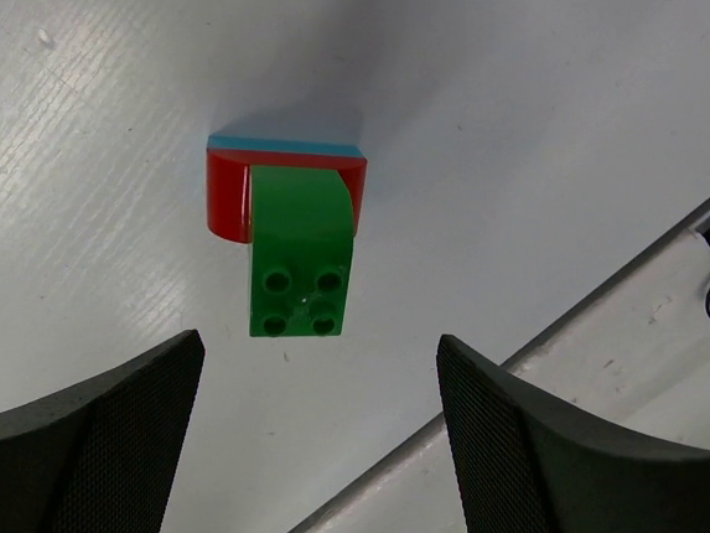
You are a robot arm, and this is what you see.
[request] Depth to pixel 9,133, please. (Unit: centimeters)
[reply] ~18.0 cm.
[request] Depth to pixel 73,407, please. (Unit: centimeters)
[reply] ~8.4 cm.
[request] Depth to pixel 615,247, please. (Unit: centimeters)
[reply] ~26.8 cm.
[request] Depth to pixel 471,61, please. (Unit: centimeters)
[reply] ~20.4 cm.
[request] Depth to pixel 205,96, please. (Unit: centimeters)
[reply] ~18.8 cm.
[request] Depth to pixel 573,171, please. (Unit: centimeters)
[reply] ~23.9 cm.
